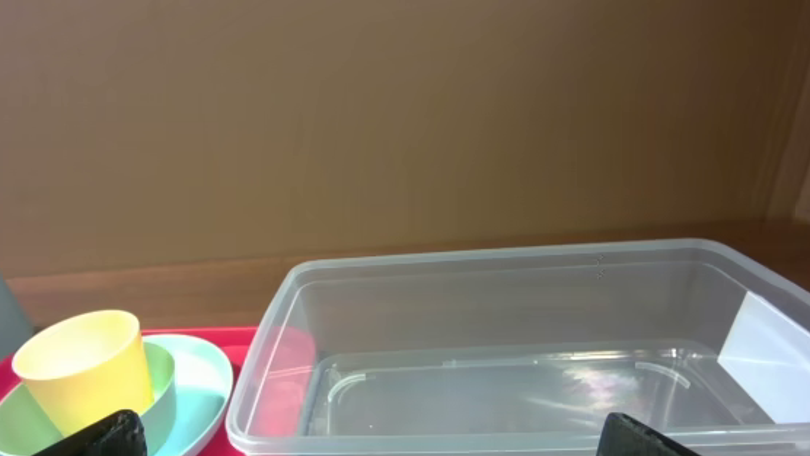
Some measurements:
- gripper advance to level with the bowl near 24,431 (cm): 16
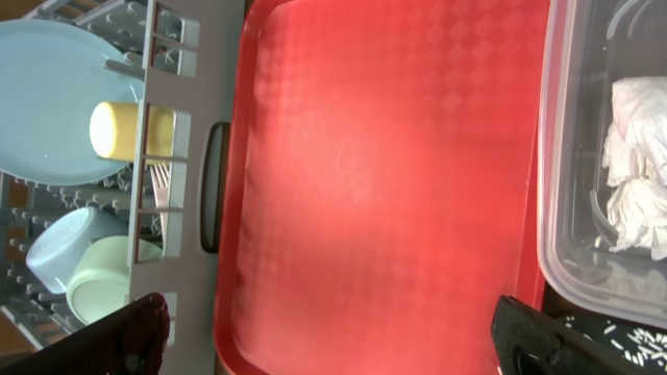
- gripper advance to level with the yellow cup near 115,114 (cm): 25
